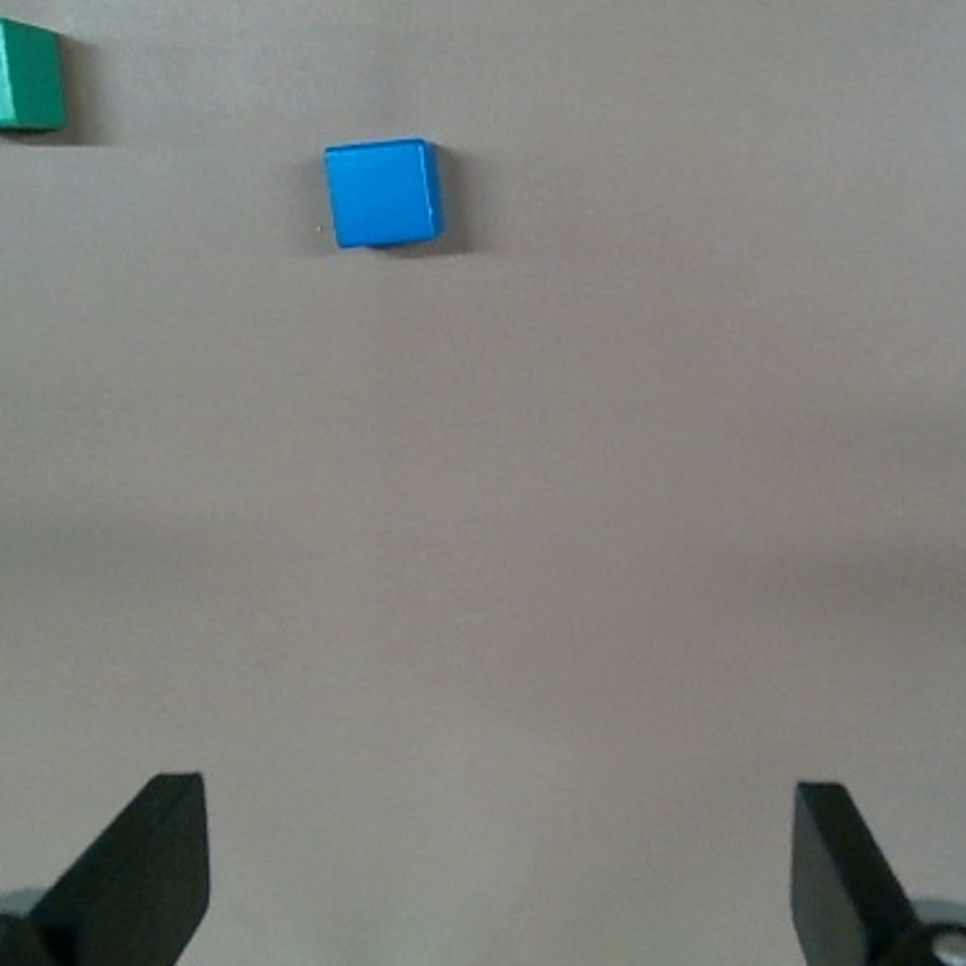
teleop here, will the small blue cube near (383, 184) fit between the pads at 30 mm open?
no

